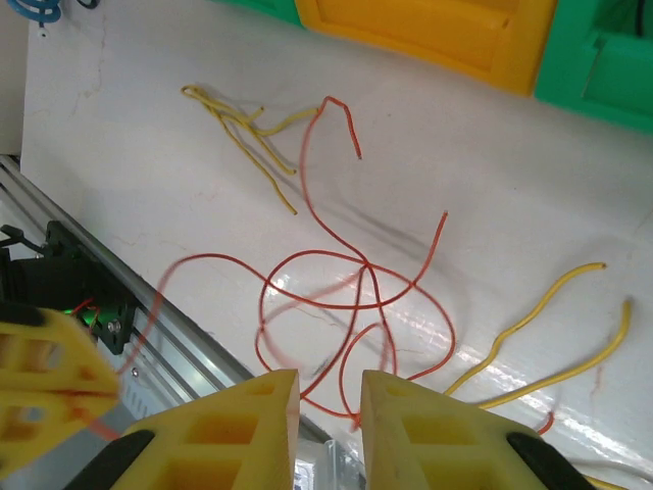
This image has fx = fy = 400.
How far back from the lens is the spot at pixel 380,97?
22 cm.
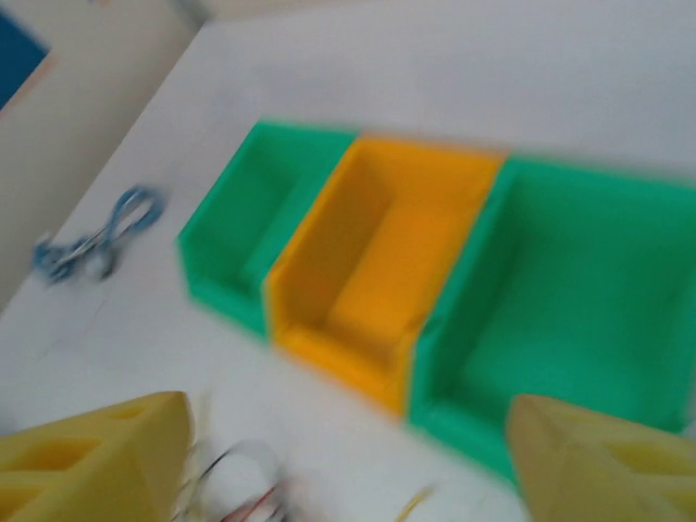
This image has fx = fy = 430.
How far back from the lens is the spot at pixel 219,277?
41 cm.
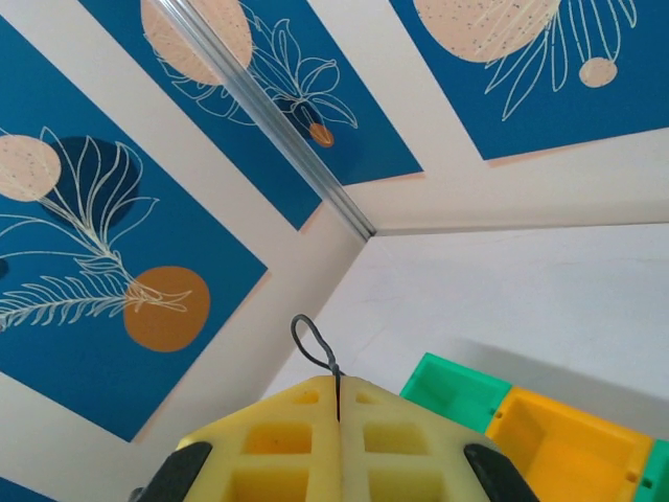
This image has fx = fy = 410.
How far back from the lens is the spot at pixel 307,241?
94 cm.
